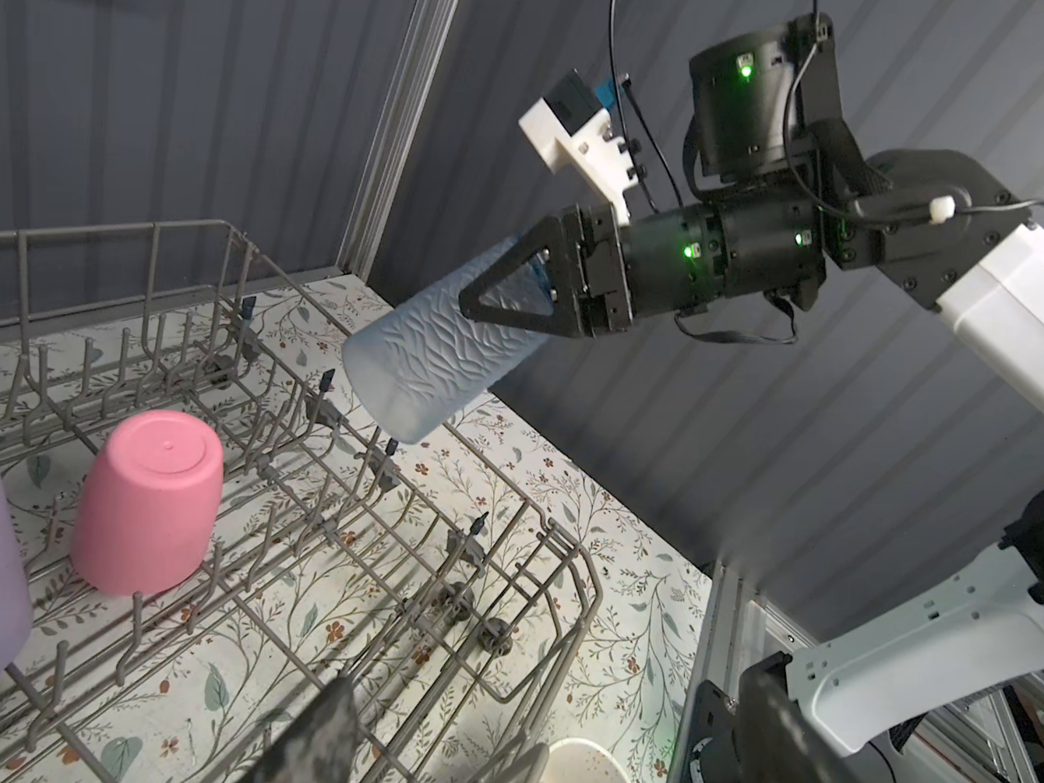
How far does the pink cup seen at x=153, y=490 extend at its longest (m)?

0.118 m.

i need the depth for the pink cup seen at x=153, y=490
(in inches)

12.0 in.

